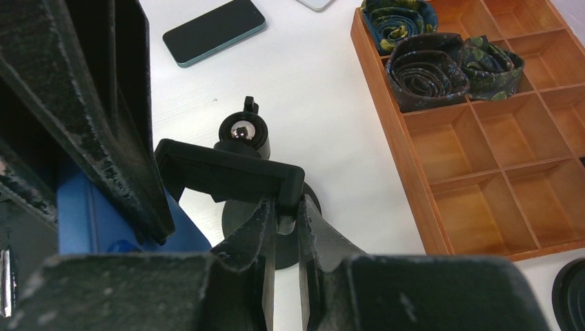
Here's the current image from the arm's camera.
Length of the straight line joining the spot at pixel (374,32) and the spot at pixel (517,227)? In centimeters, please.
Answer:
About 27.3 centimeters, straight-line.
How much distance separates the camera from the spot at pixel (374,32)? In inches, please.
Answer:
Maybe 14.7 inches.
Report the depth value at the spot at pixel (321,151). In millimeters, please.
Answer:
The spot at pixel (321,151) sits about 376 millimeters away.
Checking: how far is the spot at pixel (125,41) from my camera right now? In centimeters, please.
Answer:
It's 9.8 centimeters away.
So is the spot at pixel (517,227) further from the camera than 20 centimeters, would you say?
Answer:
yes
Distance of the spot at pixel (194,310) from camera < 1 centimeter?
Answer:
no
